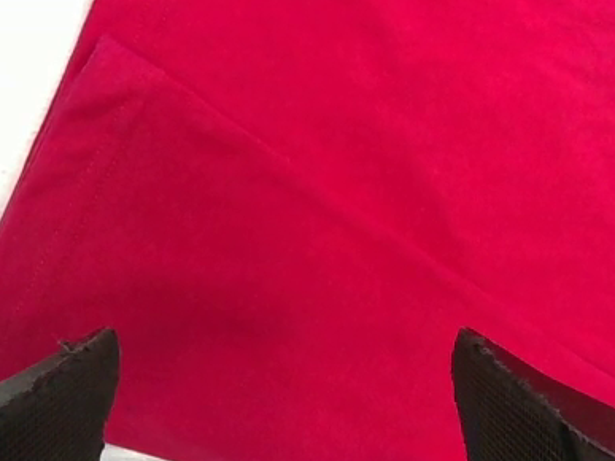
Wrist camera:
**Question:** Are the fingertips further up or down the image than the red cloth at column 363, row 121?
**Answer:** Down.

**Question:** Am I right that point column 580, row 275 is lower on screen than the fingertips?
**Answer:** No.

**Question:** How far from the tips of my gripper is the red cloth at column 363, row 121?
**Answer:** 4.9 in.

